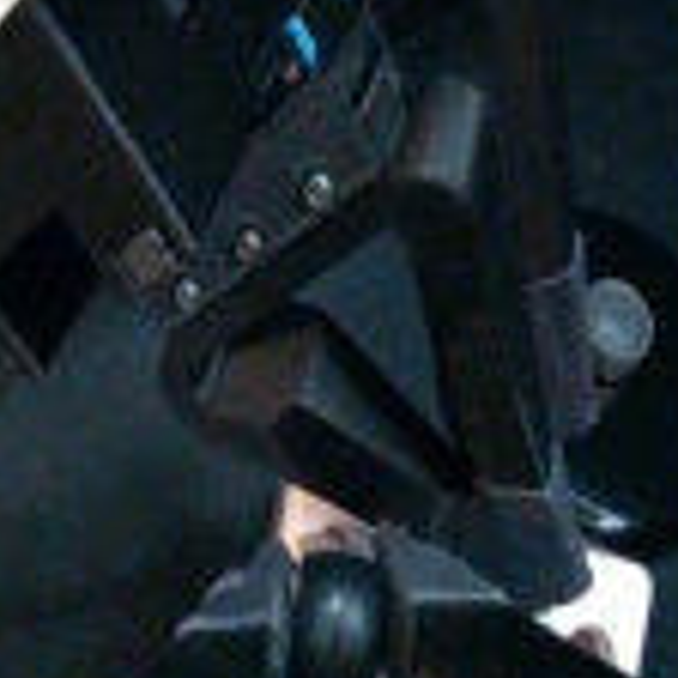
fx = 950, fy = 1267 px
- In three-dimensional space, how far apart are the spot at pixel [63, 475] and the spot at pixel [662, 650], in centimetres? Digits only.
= 20.9
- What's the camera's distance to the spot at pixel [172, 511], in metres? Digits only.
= 0.327
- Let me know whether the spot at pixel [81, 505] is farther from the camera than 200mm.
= Yes.
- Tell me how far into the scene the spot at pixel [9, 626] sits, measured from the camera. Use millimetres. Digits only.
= 300
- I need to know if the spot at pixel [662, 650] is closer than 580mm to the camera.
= Yes.
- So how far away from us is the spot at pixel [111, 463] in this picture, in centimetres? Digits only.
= 33.3
